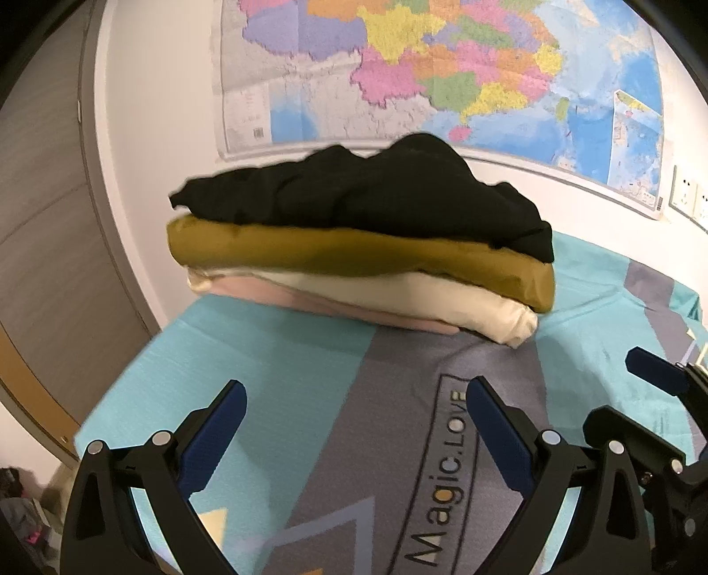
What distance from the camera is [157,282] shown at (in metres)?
1.004

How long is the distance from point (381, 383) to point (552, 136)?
1.487 ft

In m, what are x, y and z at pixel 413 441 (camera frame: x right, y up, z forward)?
(0.040, -0.095, 0.170)

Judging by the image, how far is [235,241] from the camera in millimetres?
263

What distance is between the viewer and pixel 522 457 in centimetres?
6.1

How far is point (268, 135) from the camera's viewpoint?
0.467 meters

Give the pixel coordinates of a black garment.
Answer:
[367, 195]

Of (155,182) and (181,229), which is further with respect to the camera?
(155,182)

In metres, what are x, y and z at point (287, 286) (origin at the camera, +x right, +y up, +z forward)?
(-0.069, 0.018, 0.274)

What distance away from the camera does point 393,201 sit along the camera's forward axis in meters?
0.216

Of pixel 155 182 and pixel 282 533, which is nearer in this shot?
pixel 282 533

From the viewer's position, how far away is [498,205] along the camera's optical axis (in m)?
0.204

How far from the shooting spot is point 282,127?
44.9cm

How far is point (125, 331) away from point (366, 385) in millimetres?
1303

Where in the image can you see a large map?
(443, 75)

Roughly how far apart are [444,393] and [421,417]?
2.9 centimetres

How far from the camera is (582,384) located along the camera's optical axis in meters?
0.187

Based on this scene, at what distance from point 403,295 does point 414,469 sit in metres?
0.144

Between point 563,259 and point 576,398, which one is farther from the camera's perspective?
point 563,259
